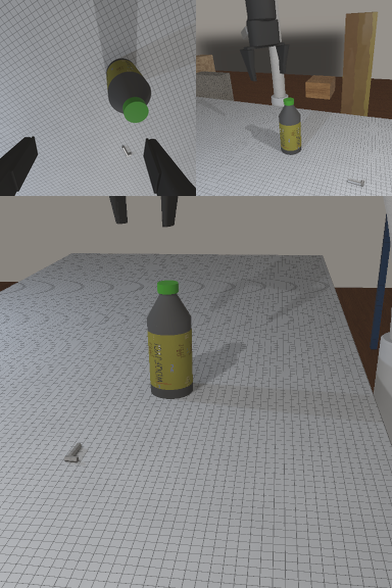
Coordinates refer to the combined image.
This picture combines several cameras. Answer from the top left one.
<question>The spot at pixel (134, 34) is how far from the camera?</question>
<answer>12.2in or so.</answer>
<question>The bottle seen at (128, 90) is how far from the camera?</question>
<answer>8.3in or so.</answer>
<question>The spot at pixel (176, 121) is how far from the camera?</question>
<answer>15.5in or so.</answer>
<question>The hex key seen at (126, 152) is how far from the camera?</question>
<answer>16.9in or so.</answer>
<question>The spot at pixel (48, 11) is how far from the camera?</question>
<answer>11.7in or so.</answer>
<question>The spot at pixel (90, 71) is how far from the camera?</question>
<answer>13.5in or so.</answer>
